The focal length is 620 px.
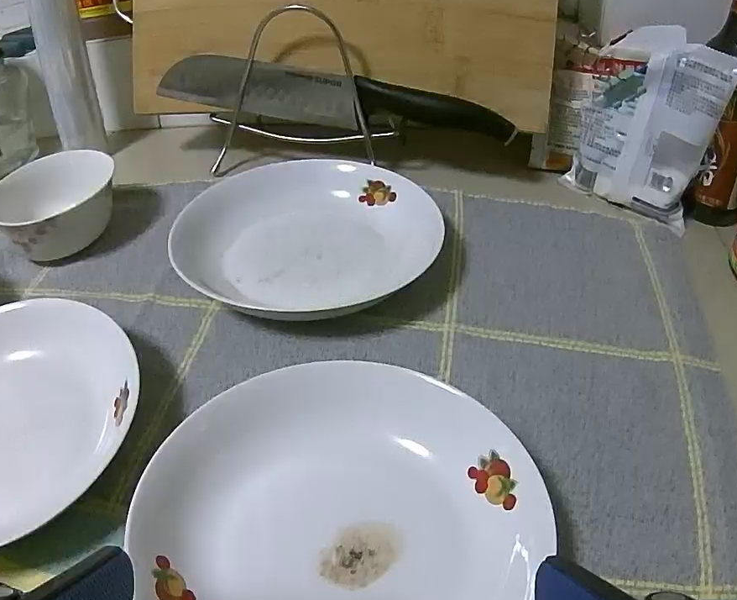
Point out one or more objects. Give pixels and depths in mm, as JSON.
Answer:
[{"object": "knife rack", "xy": [308, 80], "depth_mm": 482}]

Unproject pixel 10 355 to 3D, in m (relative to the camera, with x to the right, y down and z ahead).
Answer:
(-0.223, 0.027, 0.346)

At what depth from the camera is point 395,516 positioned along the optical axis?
0.272 metres

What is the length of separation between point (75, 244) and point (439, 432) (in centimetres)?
30.9

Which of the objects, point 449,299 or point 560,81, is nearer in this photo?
point 449,299

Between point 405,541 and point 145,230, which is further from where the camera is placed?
point 145,230

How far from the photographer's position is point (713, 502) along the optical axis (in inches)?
10.93

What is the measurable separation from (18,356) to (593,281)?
1.248ft

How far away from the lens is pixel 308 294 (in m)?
0.393

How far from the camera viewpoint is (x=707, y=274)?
1.414 ft

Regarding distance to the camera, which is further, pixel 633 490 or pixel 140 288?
pixel 140 288

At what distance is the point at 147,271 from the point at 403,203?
18.7 centimetres

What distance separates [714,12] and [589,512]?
472 mm

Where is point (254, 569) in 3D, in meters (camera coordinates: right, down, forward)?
(-0.049, 0.116, 0.251)

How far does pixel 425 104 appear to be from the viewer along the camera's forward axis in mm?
469

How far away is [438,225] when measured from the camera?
41.0 centimetres

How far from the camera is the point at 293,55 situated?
0.489 m

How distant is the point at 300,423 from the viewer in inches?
11.77
